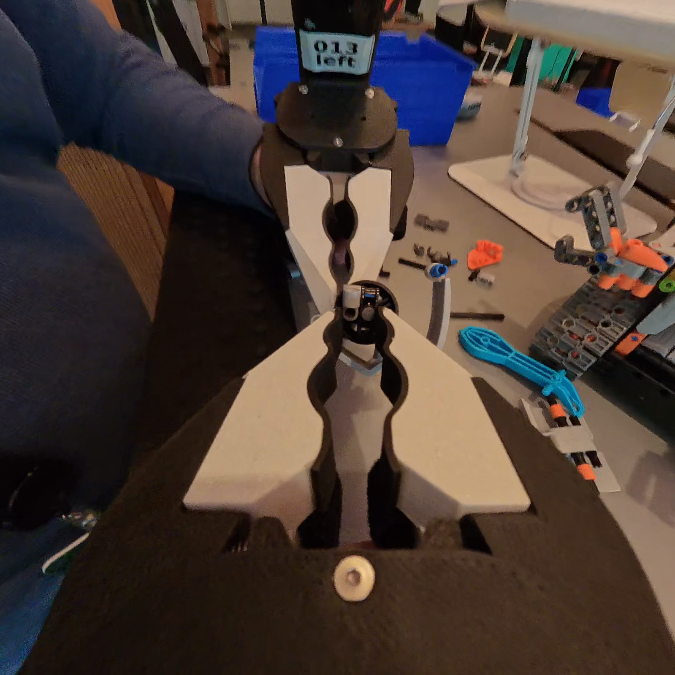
In the real scene, the spot at pixel (349, 264) and the spot at pixel (34, 384) are separated by 16 cm, point to point.
Between the spot at pixel (240, 523) and the spot at pixel (5, 623), the lens is nearest to the spot at pixel (240, 523).
Looking at the spot at pixel (575, 327) and the spot at pixel (374, 27), what sits nearer the lens is the spot at pixel (374, 27).
The spot at pixel (575, 327) and the spot at pixel (647, 337) are 5 cm apart.
The spot at pixel (34, 384) is at a depth of 16 cm.
The distance from the camera to the spot at pixel (349, 264) comes out to 19 cm.
